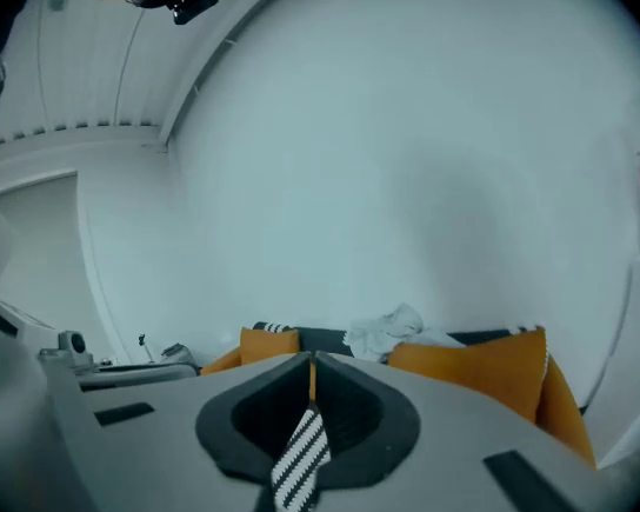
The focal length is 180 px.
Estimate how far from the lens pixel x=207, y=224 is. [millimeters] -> 1239 millimeters
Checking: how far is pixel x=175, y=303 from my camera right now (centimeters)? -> 138.6 centimeters
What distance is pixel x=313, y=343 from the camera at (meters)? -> 0.831 meters
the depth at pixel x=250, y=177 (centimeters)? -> 90.3 centimeters
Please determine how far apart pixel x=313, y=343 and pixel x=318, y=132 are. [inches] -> 38.1 inches
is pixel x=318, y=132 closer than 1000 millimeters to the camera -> yep
